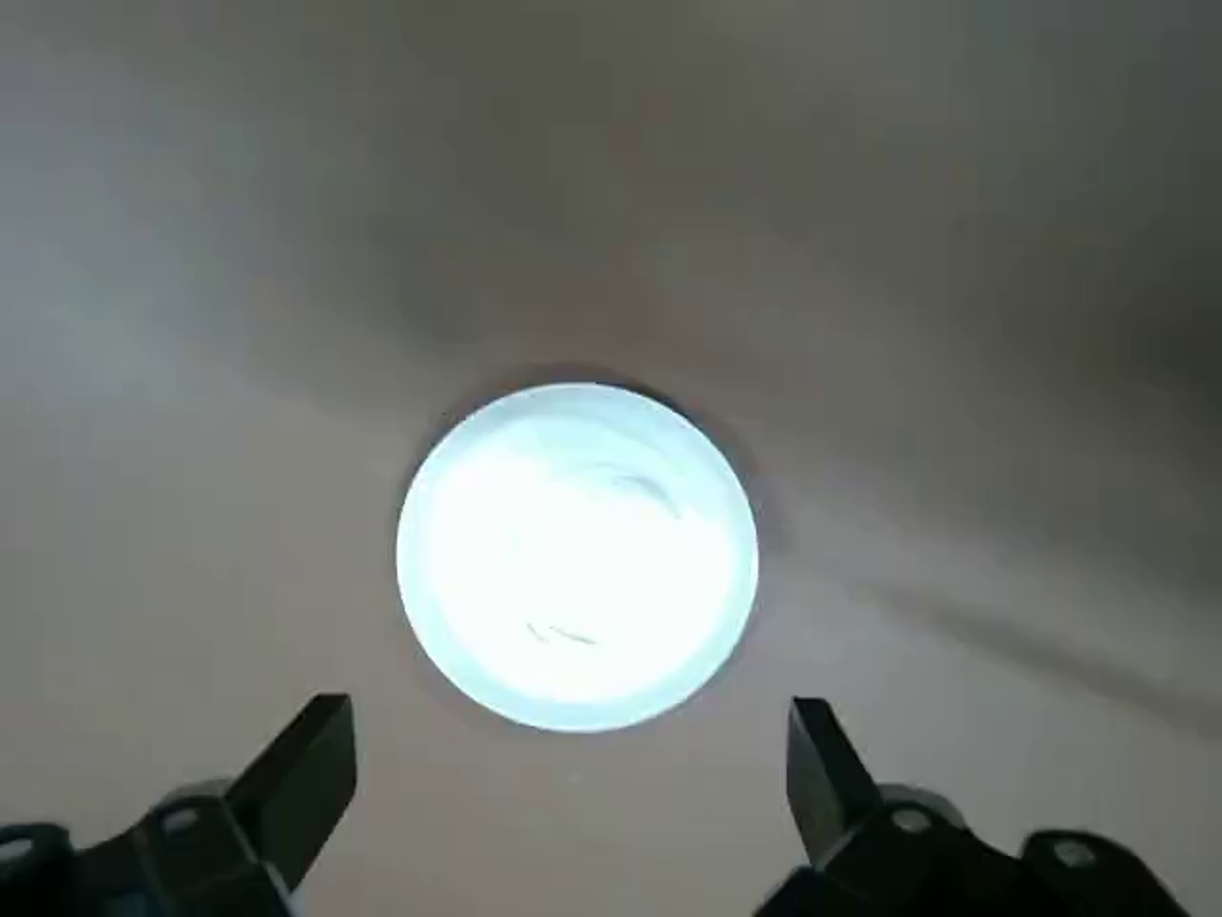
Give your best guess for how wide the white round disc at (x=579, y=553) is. 18 centimetres.
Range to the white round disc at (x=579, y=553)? 39 centimetres.
